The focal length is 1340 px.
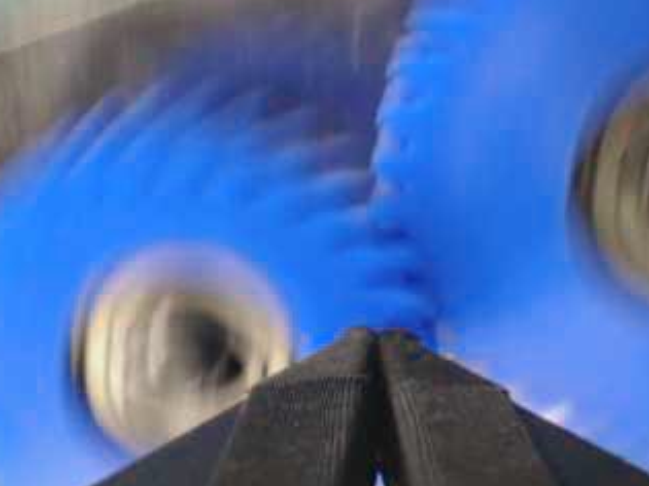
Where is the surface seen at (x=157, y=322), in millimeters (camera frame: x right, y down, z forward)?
(-20, 10, 163)

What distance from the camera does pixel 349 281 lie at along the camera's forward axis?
159mm

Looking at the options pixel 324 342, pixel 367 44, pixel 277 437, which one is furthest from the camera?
pixel 367 44

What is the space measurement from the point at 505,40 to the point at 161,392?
0.194 feet

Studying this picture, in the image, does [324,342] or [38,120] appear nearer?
[324,342]

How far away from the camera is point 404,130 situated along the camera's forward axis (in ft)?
0.534

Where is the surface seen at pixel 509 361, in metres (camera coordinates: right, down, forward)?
(0.023, 0.015, 0.166)

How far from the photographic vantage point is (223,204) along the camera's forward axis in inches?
6.26

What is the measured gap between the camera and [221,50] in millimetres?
206

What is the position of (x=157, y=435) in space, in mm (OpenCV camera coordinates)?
(-21, 24, 166)

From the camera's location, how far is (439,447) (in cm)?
11.3

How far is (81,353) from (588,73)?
0.070m

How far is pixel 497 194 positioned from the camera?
162mm

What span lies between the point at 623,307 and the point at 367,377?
0.136 ft

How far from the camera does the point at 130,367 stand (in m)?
0.164

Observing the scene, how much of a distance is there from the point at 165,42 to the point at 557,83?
0.233 feet

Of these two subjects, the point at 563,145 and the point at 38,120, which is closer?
the point at 563,145

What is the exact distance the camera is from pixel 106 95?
0.209m

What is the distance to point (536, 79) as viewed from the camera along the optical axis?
0.158 metres

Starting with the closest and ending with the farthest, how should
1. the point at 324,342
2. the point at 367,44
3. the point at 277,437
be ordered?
the point at 277,437 < the point at 324,342 < the point at 367,44

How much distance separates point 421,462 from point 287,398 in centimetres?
1.9

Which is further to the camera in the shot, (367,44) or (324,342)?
(367,44)
